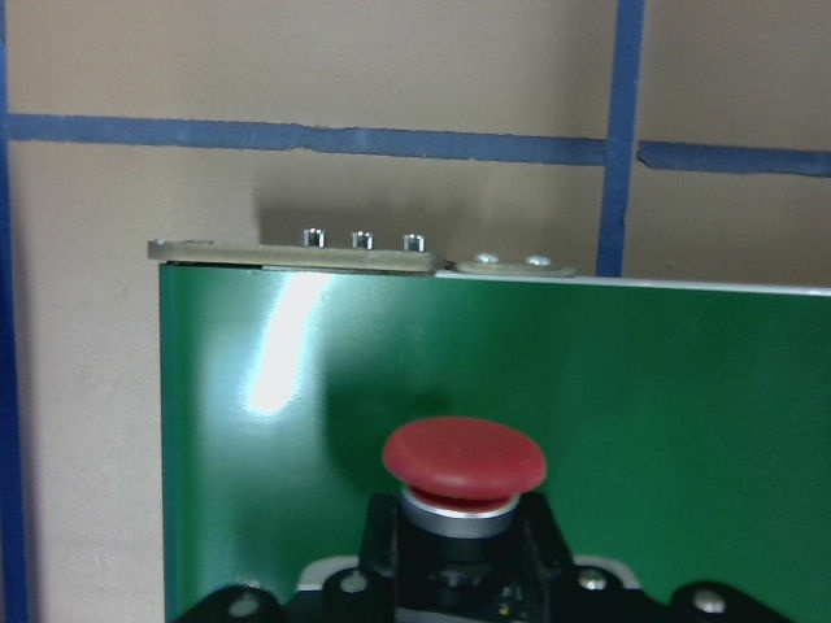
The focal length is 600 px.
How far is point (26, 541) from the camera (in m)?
0.25
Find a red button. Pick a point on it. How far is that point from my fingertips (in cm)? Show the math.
Where the fingertips would meet: at (465, 529), depth ≈ 16.0 cm
Red button: at (471, 461), depth ≈ 14.6 cm
Ahead = object depth - fingertip depth = 14.6 - 16.0 = -1.4 cm
Right of the fingertips ≈ 0.0 cm
Down from the fingertips ≈ -2.2 cm
Total distance = sqrt(ahead^2 + right^2 + down^2) = sqrt((-1.4)^2 + 0.0^2 + (-2.2)^2) = 2.6 cm
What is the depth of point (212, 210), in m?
0.24
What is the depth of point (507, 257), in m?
0.24
